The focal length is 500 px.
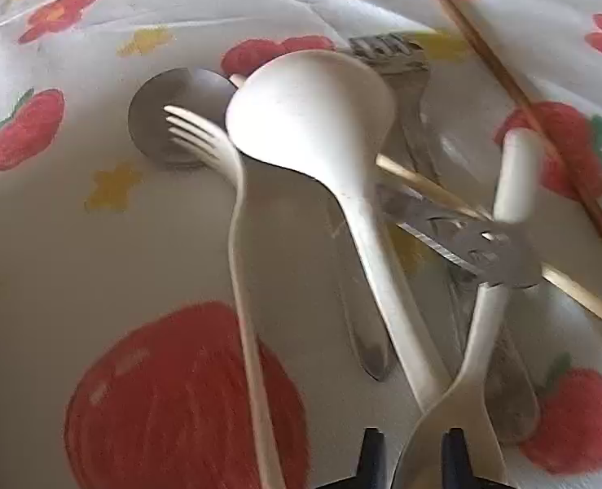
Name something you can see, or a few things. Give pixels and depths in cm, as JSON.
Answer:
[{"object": "metal spoon", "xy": [148, 128], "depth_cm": 18.9}, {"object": "perforated metal blade", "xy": [469, 246], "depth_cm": 13.6}, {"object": "large white spoon", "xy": [310, 107], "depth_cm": 14.1}, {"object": "brown chopstick", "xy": [547, 148], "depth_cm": 17.0}, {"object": "metal fork", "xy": [396, 54], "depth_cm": 19.6}]

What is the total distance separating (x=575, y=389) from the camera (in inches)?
4.93

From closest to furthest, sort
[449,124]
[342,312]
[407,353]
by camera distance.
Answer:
[407,353], [342,312], [449,124]

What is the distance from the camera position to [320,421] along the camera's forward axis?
0.432 ft

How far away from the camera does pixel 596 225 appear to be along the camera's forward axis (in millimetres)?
151

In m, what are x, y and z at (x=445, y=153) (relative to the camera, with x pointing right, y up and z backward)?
(0.050, 0.033, -0.172)

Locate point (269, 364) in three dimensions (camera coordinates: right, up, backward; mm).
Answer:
(-10, -34, -142)

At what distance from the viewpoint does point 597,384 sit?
0.125 metres

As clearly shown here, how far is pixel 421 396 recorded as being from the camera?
0.393 ft

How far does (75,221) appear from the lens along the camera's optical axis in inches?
7.05

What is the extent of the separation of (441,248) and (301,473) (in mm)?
74

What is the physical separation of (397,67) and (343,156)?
7.4 centimetres

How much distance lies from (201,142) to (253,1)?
0.103m

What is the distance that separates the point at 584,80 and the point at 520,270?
0.118m

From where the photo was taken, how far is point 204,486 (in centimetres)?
12.7

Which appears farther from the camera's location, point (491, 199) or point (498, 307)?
point (491, 199)

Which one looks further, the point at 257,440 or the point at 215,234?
the point at 215,234

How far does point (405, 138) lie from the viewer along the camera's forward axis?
0.580 ft
